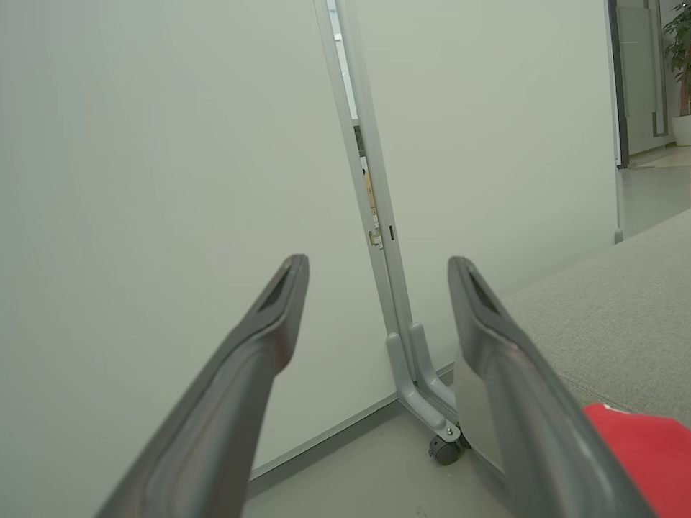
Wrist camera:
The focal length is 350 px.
Estimate the distance between the camera and point (169, 23). -> Somewhere near 0.600 m.
i need the depth for point (328, 105) -> It's 0.738 m away.
what's the real distance point (328, 105) to point (532, 123) -> Straight line: 0.628 m.
